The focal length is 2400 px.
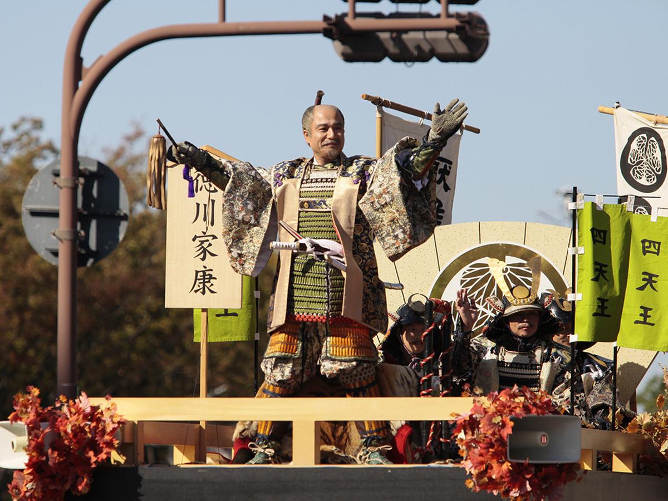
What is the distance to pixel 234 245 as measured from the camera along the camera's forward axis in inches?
588

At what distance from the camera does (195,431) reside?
16.4 metres

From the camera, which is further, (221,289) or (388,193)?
(221,289)

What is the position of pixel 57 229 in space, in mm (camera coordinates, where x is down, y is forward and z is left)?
(-122, 13992, 1613)

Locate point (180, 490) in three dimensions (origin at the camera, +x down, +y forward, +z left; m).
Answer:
(1.32, 13.16, 0.85)

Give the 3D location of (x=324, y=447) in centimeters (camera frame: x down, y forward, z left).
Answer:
(117, 1427, 6)

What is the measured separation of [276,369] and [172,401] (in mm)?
960

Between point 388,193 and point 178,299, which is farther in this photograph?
point 178,299

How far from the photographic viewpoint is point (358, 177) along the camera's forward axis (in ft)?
47.6

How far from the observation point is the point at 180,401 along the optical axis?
1333 centimetres

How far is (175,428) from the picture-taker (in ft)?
52.3

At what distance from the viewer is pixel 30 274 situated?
141 feet

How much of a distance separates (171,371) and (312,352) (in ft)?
109

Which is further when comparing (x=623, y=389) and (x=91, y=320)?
(x=91, y=320)

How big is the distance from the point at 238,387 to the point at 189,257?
30.4 m

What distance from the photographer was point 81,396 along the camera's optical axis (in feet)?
43.5

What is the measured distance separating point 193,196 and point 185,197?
0.07 meters

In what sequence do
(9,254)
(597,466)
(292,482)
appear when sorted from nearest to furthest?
(292,482), (597,466), (9,254)

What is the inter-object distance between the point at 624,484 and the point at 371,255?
7.75 feet

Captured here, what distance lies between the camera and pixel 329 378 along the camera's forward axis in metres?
14.2

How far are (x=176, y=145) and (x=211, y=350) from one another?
34066 mm

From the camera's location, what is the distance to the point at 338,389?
1446 cm

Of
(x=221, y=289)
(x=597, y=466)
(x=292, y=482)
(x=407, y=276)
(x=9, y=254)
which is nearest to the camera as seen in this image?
(x=292, y=482)
